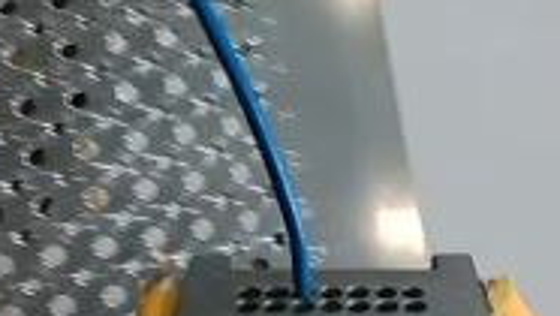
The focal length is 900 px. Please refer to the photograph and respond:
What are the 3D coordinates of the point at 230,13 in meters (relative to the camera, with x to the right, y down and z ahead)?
(-0.021, -0.060, 0.379)

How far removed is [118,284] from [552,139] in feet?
0.707

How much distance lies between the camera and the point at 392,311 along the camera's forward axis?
0.117 m

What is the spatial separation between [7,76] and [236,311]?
0.272 m

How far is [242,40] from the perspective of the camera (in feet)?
1.244

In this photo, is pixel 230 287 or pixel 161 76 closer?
pixel 230 287

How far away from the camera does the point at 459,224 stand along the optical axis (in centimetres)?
42.0

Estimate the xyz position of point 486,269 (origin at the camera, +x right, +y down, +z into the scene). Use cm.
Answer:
(9.7, 5.2, 41.9)

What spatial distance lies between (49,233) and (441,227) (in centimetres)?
17.6

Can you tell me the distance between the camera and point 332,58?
0.385 meters

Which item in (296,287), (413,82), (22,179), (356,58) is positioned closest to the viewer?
(296,287)

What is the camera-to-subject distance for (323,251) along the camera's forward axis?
37.9 cm

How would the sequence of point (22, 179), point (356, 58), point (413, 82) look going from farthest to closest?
point (413, 82), point (356, 58), point (22, 179)

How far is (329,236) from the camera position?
38.0 centimetres

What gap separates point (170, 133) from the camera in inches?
14.65

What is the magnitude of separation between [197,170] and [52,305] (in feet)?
0.257

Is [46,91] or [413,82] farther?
[413,82]

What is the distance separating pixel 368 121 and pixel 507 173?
0.084m

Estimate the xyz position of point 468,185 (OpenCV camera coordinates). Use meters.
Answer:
(0.088, 0.013, 0.422)

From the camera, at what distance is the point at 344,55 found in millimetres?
386

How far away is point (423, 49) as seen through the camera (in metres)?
0.424

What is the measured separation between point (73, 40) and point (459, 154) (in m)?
0.181

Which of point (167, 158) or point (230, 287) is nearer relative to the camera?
point (230, 287)
